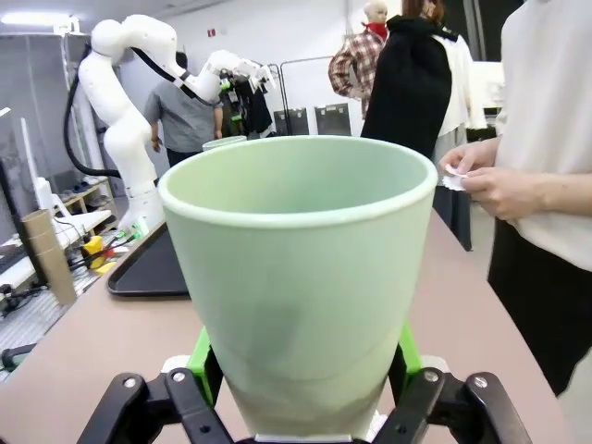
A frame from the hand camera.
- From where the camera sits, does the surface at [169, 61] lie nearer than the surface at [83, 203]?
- yep
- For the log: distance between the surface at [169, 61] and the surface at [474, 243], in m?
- 2.17 m
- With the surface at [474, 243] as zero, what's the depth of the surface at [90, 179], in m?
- 1.04 m
